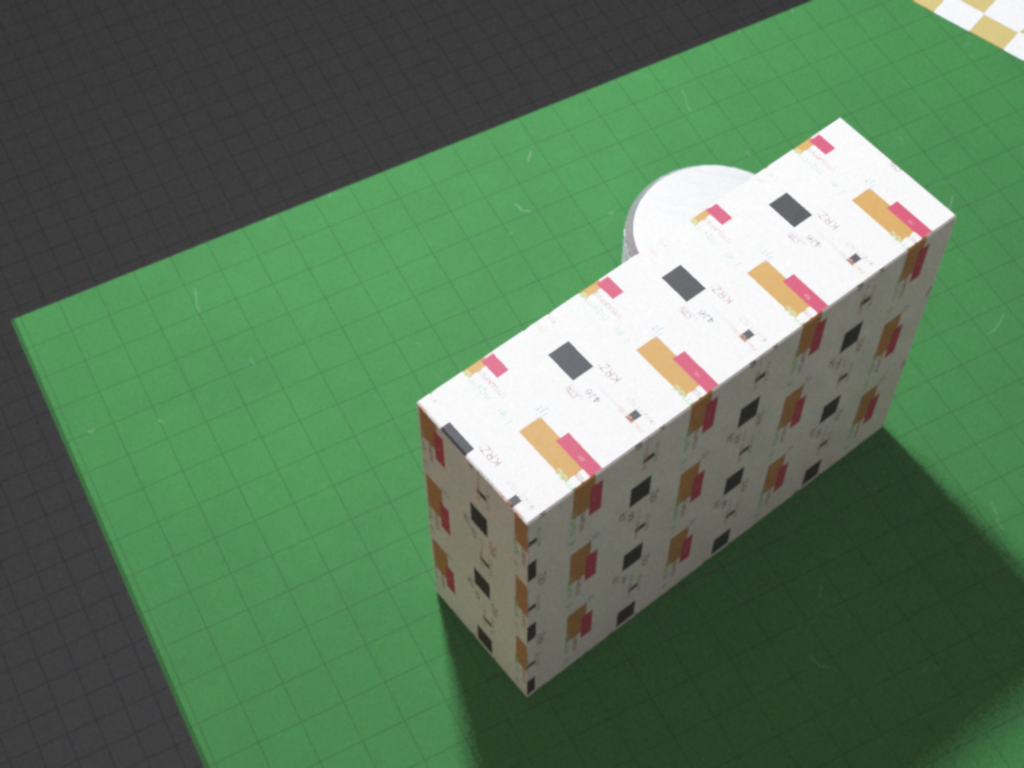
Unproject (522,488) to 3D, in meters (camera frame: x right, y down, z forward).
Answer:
(0.004, 0.036, 0.589)

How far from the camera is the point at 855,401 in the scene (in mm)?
730

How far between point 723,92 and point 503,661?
0.34 m

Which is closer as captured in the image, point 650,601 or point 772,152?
point 650,601

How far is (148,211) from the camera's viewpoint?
195.2cm

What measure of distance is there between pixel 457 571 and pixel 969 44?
0.43 meters

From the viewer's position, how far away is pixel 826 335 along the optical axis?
64.8 cm

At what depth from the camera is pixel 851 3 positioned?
0.93m

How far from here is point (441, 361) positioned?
805 mm

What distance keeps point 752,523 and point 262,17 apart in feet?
4.94

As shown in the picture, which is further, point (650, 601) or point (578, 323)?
point (650, 601)

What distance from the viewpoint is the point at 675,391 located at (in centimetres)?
61.0

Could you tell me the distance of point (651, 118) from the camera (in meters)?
0.88

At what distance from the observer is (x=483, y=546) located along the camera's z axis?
0.64 m

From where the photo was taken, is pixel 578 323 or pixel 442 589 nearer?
pixel 578 323

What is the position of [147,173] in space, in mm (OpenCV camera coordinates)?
(-422, -244, 1981)

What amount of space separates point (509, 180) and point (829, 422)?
0.23 metres
